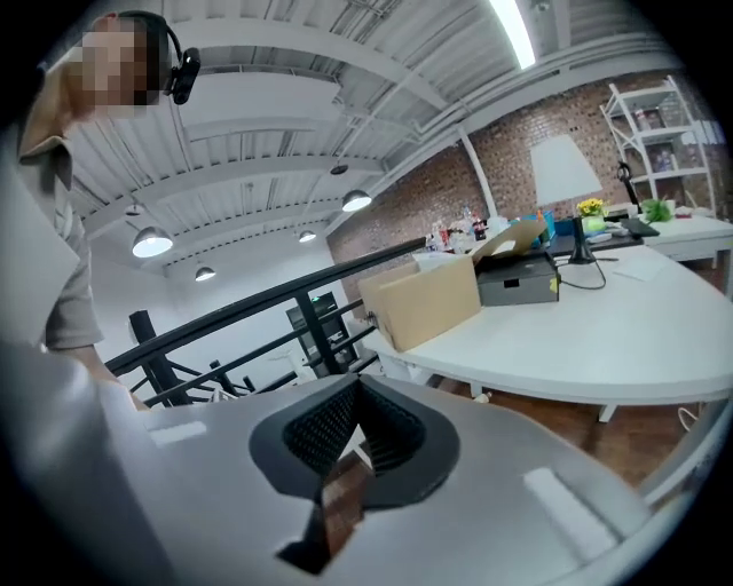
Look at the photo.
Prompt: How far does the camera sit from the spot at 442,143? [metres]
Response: 2.32

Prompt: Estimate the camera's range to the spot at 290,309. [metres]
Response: 5.61

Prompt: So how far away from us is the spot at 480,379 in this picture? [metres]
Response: 0.21

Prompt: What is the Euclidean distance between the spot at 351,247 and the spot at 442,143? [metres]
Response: 3.89

